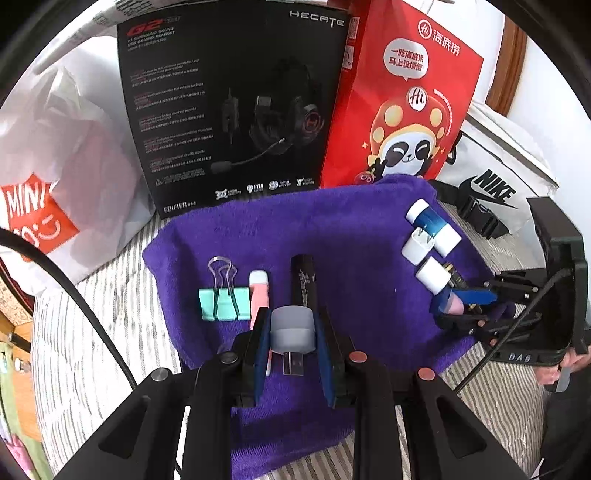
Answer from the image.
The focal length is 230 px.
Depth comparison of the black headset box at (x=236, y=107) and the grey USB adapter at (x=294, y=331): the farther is the black headset box.
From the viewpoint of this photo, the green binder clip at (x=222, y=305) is 173mm away.
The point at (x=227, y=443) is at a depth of 43mm.
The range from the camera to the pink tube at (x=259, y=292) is 183mm.
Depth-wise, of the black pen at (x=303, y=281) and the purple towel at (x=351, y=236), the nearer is the black pen.
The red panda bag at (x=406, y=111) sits 206mm from the camera.
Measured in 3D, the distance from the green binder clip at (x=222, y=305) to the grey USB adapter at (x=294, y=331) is 90mm.
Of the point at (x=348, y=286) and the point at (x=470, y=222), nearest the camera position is the point at (x=348, y=286).
